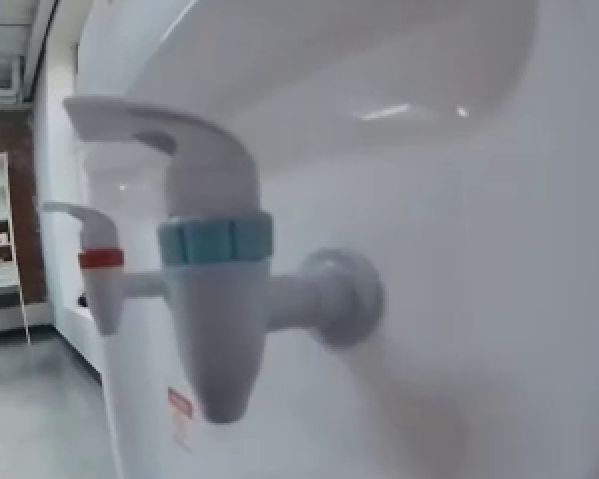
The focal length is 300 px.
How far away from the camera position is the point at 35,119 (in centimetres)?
231.2

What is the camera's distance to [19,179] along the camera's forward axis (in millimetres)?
2352

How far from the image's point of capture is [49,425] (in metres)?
0.839

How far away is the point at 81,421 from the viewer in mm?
933

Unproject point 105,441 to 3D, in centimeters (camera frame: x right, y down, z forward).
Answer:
(-72.6, 78.3, 83.9)

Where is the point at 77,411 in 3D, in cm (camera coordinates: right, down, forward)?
(-102.0, 78.7, 100.6)

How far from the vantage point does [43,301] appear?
2412 millimetres

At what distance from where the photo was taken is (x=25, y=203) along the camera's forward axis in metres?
2.377

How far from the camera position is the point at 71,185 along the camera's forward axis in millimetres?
2003

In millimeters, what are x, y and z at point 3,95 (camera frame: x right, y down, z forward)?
(-2587, -1721, 2108)

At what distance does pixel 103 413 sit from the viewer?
1042 millimetres

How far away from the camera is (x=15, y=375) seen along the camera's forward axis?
1.252 meters
